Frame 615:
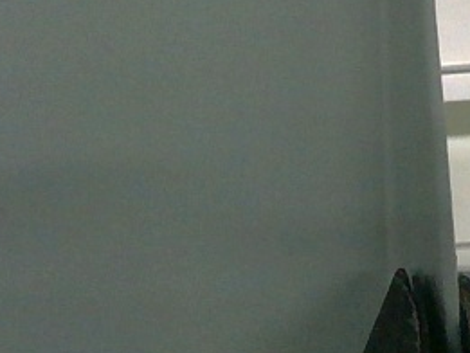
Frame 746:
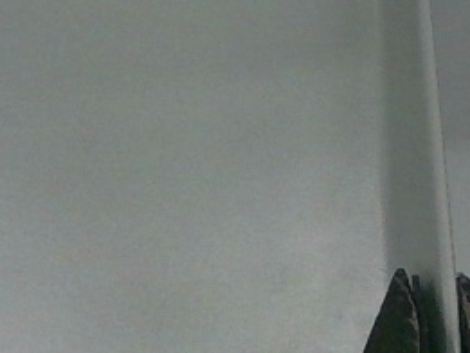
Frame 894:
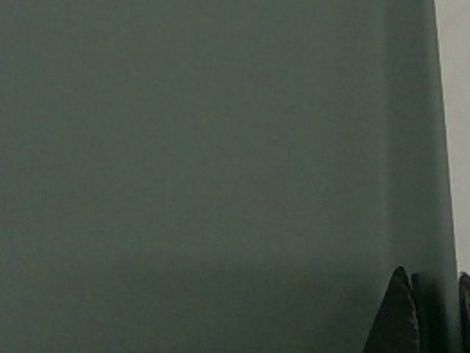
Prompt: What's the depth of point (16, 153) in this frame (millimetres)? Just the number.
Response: 131

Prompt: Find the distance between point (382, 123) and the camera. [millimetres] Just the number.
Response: 123

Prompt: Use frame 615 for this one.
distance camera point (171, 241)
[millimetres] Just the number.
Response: 115

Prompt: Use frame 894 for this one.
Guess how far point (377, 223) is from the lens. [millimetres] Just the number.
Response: 114

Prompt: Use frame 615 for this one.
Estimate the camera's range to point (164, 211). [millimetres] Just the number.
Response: 117

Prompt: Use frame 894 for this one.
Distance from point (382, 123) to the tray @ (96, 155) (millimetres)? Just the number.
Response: 49

